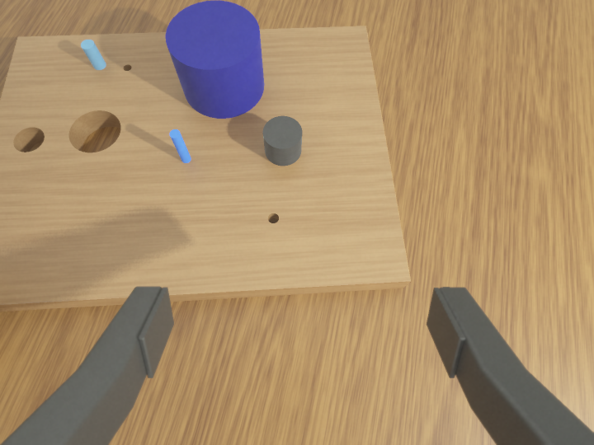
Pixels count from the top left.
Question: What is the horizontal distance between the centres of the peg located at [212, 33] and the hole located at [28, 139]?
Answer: Around 0.11 meters

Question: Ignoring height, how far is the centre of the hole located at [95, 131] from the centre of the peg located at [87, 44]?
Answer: Around 0.05 meters

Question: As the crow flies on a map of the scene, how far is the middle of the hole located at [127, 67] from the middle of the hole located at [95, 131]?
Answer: Around 0.04 meters

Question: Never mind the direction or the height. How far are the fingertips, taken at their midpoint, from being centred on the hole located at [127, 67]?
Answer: Around 0.18 meters

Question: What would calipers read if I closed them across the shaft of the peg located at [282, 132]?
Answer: Around 0.02 meters

